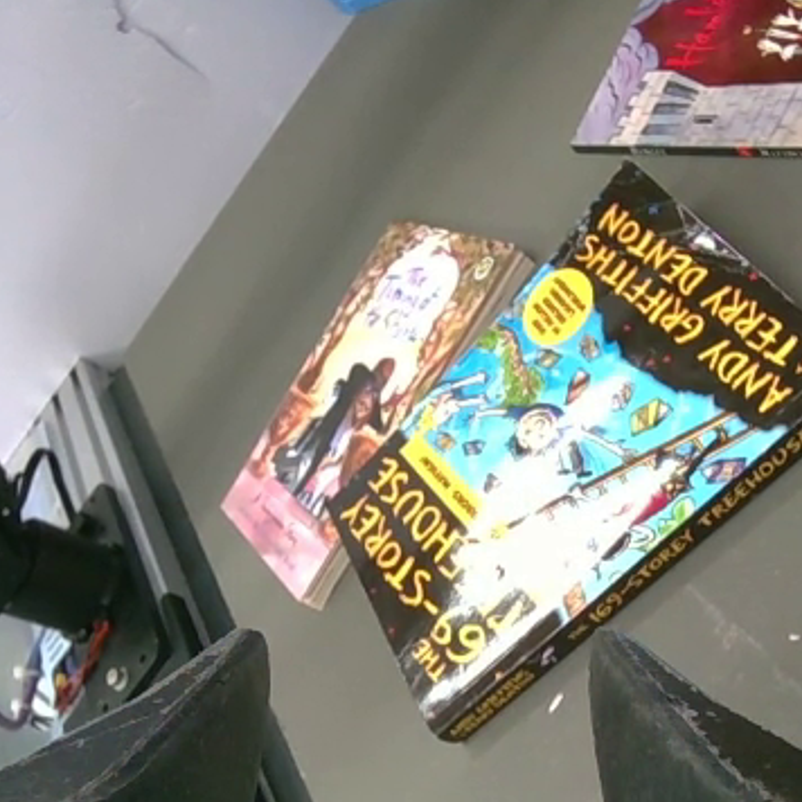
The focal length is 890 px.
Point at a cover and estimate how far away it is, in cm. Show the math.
Location: (647, 384)
Endpoints: (399, 660), (754, 271)
Span in pixels = √((754 - 399)² + (660 - 271)²) = 527 px
Real span ≈ 19.6 cm
Distance from the camera = focal length × real span / span in pixels = 890 × 19.6 / 527 = 33.1 cm
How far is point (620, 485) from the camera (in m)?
0.314
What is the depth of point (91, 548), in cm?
55.4
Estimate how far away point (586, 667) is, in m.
0.321
